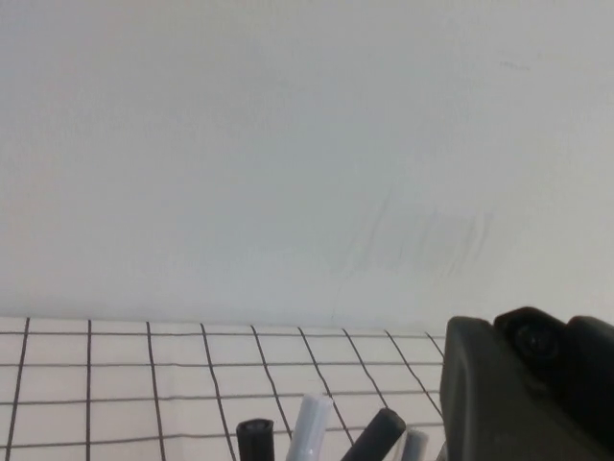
Estimate the distance between the camera and the spot at pixel (102,94). Report lengths in centimetres.
about 43.1 centimeters
ok so the spot at pixel (105,86) and the spot at pixel (54,301), which one is further away from the camera in this shot
the spot at pixel (54,301)
Say the depth of the spot at pixel (440,39). Report lengths in centimetres.
about 47.7 centimeters
Let me check the distance from the spot at pixel (440,39) to the spot at pixel (380,44). Report lengths in centimetres.
about 5.2 centimeters
Depth reading at the spot at pixel (177,254) (centimetres)?
about 51.0 centimeters
Estimate how far from the lens the spot at pixel (380,44) is. Report lengths in centimetres.
about 46.6 centimeters
Camera-to-spot at pixel (135,119) range (centimetres)?
about 44.5 centimeters
So how far is the spot at pixel (102,94) from the spot at pixel (135,119) (centimetres)?
about 2.9 centimeters
